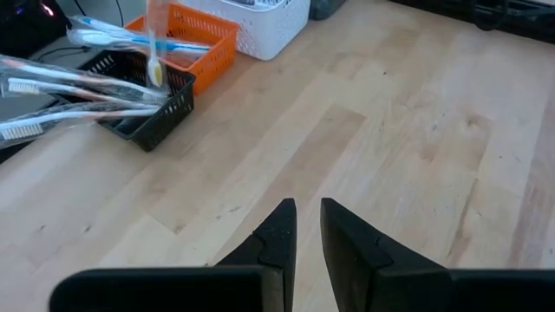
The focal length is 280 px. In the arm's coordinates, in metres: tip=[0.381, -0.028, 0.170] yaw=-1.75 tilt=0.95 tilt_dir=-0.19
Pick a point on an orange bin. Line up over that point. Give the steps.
Orange bin: at (195, 26)
Going straight down, the gripper lands at: (288, 289)
Gap right in the picture ≈ -0.140 m
Gap up in the picture ≈ 0.371 m
Picture right, in the arm's axes = (cos(yaw), sin(yaw)) = (cos(-1.75), sin(-1.75)) = (-0.178, -0.984)
Picture up, in the arm's axes = (-sin(yaw), cos(yaw)) = (0.984, -0.178)
Move = gap right × picture right + gap up × picture up = -0.140 × (-0.178, -0.984) + 0.371 × (0.984, -0.178) = (0.390, 0.072) m
New position = tip + move = (0.381, -0.028) + (0.390, 0.072) = (0.771, 0.044) m
Distance to move = √(0.390² + 0.072²) = 0.397 m
Lined up to begin with (within 0.02 m)? 0.397 ≥ 0.02, so no
